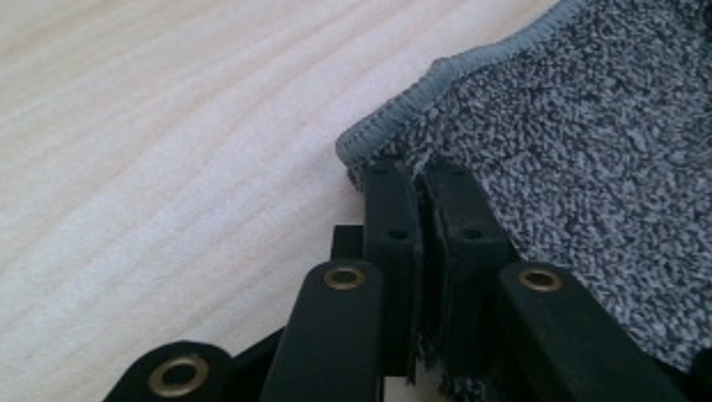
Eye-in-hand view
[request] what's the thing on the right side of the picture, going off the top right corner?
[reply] It's a speckled grey cloth with a stitched edge.
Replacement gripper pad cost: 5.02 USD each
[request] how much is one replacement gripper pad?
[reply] 5.02 USD
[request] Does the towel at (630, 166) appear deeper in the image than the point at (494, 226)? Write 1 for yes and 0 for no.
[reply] 1
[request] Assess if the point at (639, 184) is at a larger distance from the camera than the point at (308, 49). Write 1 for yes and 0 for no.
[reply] 0
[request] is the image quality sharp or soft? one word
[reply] Soft
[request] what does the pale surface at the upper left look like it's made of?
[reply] light wood or wood-look laminate
